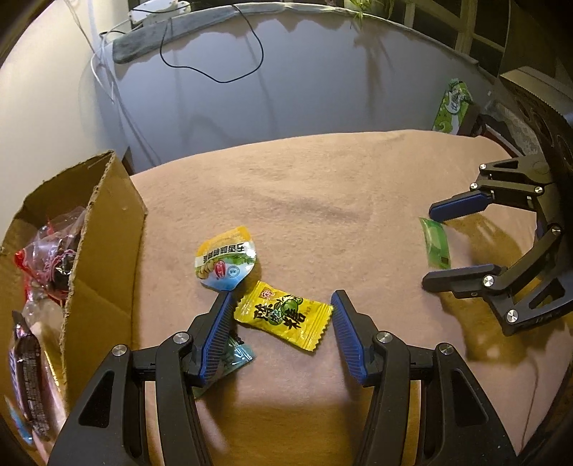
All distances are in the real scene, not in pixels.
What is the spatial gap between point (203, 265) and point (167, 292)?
33 mm

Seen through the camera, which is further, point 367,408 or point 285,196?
point 285,196

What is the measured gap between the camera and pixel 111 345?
0.262 ft

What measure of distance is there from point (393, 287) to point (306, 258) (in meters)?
0.062

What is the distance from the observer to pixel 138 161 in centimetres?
53.6

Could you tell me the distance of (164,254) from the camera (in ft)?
0.464

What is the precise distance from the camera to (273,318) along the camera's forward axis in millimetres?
112

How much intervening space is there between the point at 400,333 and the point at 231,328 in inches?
4.01

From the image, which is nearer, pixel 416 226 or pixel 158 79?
pixel 416 226

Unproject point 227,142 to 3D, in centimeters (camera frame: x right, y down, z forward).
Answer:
(-16.4, -28.9, 60.0)

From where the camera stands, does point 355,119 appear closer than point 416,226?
No

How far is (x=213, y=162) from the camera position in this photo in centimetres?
19.5

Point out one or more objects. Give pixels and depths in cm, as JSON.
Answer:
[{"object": "yellow candy", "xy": [282, 318], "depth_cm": 11.2}, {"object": "cardboard box", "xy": [107, 229], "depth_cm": 9.9}]

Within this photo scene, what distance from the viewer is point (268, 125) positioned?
592 mm

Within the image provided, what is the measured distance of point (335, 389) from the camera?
9.6 centimetres

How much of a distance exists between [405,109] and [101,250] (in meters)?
0.907

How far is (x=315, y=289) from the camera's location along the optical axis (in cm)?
12.9

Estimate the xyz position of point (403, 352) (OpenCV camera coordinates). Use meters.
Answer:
(0.045, 0.042, 0.064)
